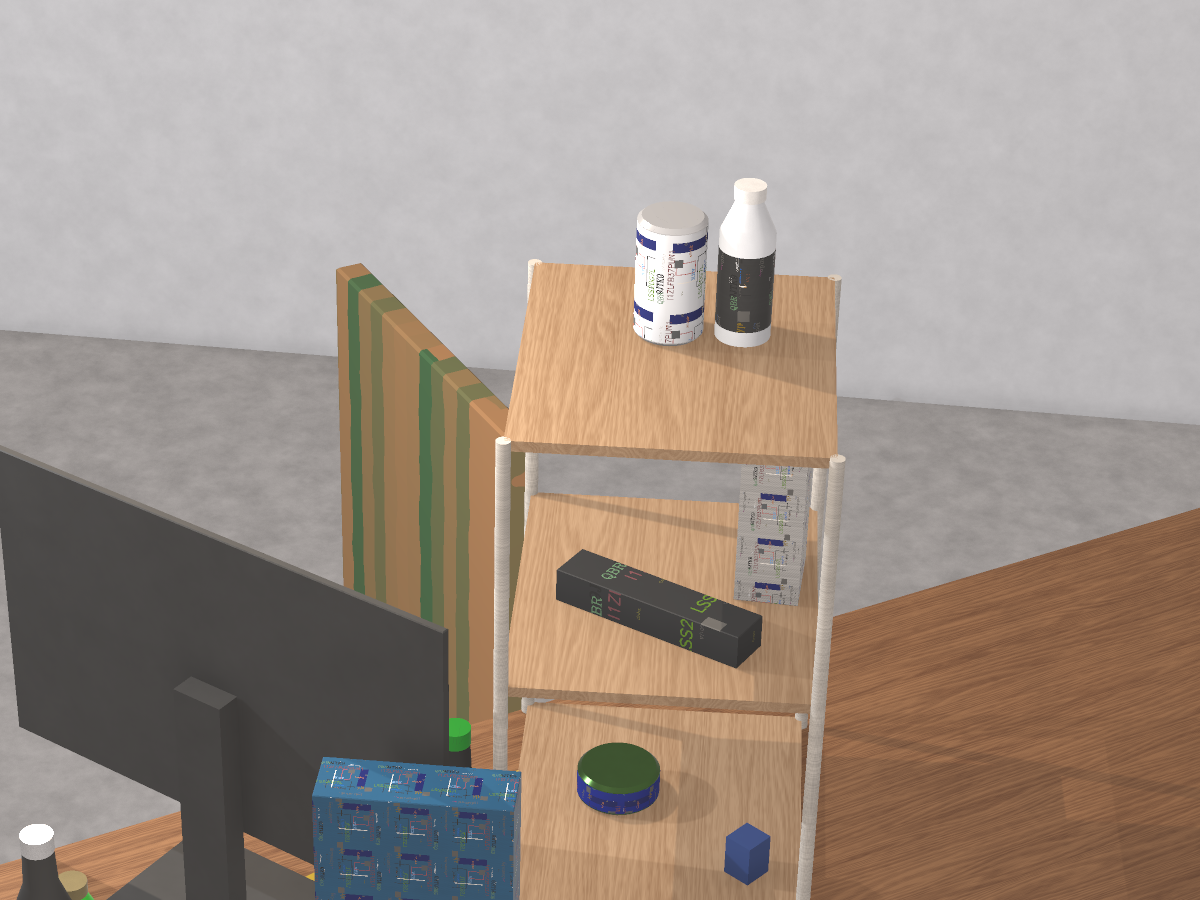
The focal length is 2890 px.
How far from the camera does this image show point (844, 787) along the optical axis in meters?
3.019

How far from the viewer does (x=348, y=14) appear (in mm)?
5308

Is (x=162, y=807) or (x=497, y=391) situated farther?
(x=497, y=391)

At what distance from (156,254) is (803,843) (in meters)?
3.146

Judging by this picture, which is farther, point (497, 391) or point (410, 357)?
point (497, 391)

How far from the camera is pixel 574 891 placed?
111.90 inches

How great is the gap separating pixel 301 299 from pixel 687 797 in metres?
2.809

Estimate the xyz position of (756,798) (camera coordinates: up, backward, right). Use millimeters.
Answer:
(-359, -2977, 161)

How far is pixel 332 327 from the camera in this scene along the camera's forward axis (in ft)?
18.534

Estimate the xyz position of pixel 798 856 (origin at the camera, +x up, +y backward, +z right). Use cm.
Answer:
(-40.8, -289.8, 19.9)

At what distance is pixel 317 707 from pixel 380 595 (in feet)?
5.720

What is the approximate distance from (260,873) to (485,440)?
1.096 meters

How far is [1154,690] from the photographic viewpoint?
3183mm

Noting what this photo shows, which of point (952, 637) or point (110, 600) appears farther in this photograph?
point (952, 637)

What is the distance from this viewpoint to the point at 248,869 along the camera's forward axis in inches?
112.59

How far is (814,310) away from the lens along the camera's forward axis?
9.085 feet

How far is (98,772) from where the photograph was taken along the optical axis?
4.516 meters
